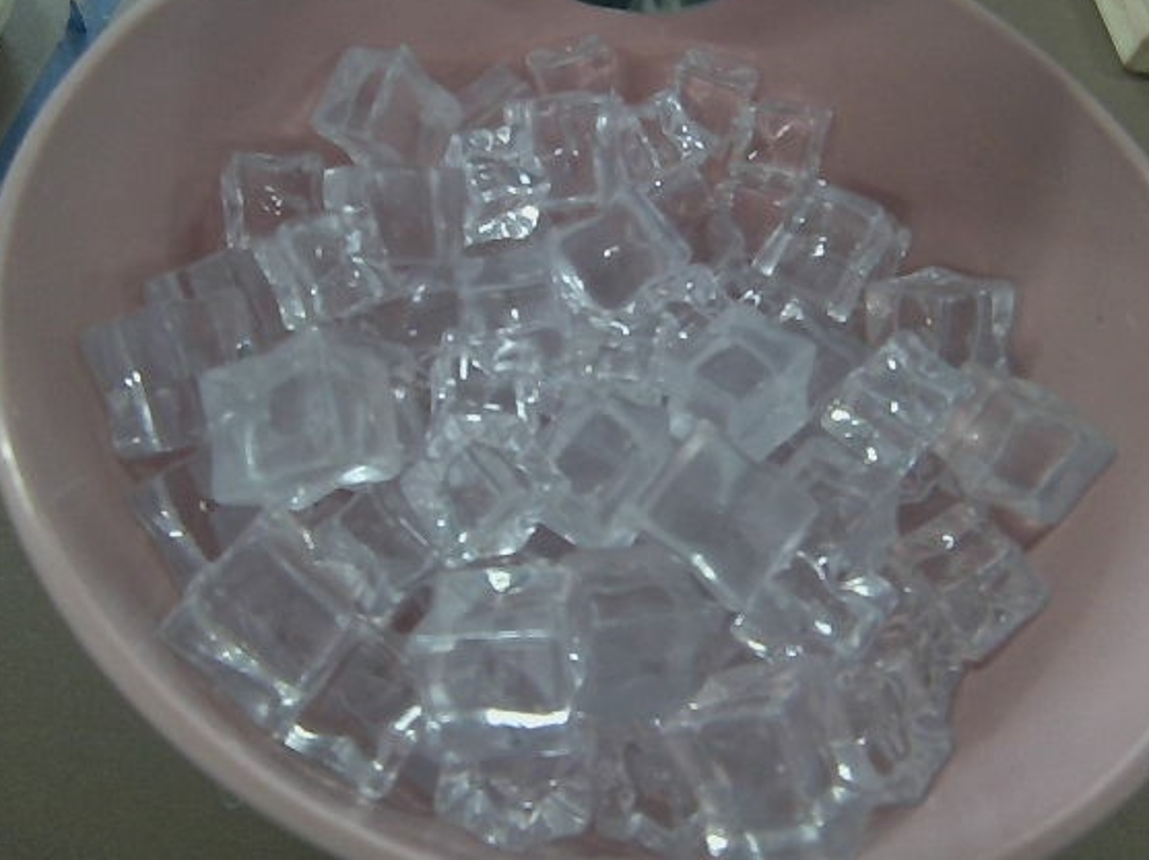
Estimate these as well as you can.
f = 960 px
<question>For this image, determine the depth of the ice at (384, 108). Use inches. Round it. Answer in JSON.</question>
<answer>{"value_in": 8}</answer>
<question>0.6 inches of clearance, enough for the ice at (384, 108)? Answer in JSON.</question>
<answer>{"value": false}</answer>
